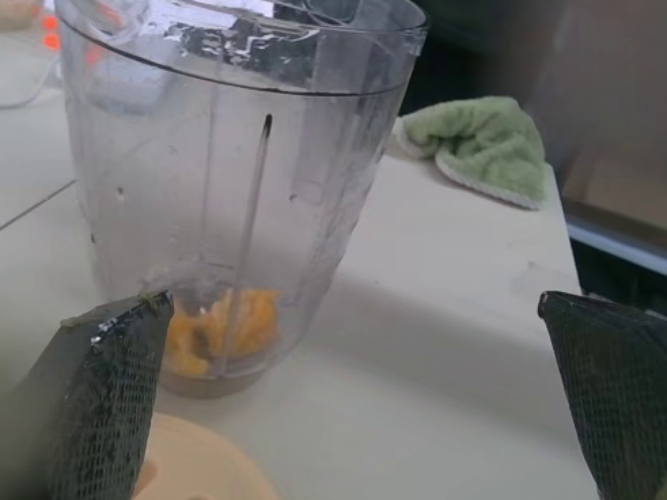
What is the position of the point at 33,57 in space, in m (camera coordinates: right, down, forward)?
(-0.296, -0.190, 0.517)

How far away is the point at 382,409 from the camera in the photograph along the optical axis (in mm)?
266

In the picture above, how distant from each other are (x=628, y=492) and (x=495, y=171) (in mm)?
447

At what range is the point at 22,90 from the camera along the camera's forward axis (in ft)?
1.493

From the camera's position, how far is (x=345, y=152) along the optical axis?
17.9cm

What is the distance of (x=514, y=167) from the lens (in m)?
0.498

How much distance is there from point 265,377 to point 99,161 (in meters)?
0.133

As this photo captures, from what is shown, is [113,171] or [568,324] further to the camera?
[113,171]

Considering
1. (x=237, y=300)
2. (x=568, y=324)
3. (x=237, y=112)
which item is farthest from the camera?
(x=237, y=300)

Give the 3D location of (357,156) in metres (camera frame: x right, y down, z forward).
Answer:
(0.008, -0.032, 0.186)

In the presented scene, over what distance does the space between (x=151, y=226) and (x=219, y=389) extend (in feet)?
0.304

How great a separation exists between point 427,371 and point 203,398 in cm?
12.4

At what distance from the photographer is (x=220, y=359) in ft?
0.747

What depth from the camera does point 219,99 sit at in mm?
152

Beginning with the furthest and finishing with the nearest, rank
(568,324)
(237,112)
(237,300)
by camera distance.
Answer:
(237,300), (237,112), (568,324)

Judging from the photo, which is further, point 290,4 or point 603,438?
point 290,4

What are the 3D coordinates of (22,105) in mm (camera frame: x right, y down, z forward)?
(-260, -121, 436)

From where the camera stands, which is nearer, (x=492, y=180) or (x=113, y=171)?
(x=113, y=171)

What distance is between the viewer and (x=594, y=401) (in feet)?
0.276

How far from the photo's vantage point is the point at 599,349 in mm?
83

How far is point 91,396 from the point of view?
0.063m

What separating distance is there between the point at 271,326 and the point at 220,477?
64 millimetres

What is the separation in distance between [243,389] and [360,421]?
5.8 centimetres
